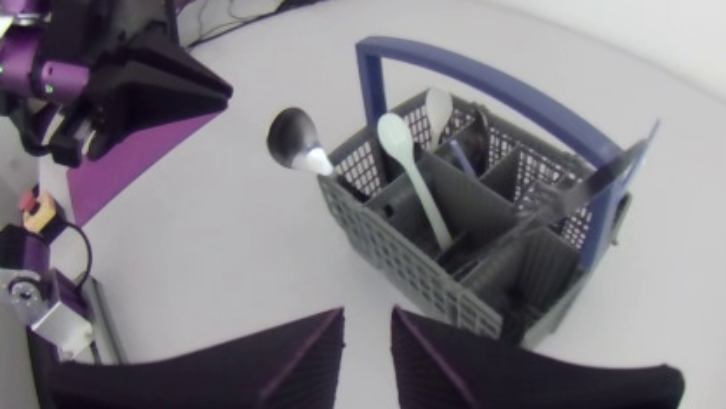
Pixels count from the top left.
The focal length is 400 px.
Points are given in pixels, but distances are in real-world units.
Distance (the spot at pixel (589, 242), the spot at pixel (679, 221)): 26 cm.
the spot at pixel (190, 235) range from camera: 48 cm.
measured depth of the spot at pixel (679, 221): 35 cm.
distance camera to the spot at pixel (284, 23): 87 cm.
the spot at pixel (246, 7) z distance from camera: 103 cm.
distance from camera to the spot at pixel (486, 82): 21 cm.
